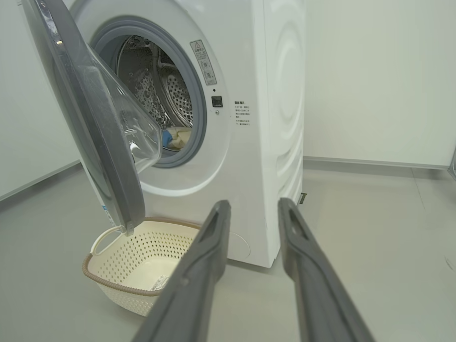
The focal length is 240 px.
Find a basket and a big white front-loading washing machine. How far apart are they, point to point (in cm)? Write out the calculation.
Basket: pixel (131, 268), depth ≈ 71.6 cm
Big white front-loading washing machine: pixel (202, 55), depth ≈ 45.8 cm
Difference in the image plane ≈ 57.1 cm
Depth difference = 71.6 - 45.8 = 25.8 cm
Straight-line distance = sqrt(difference in the image plane^2 + depth difference^2) = sqrt(57.1^2 + 25.8^2) = 62.7 cm
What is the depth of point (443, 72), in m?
0.88
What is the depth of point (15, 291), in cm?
69.2
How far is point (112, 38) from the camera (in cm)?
51.2
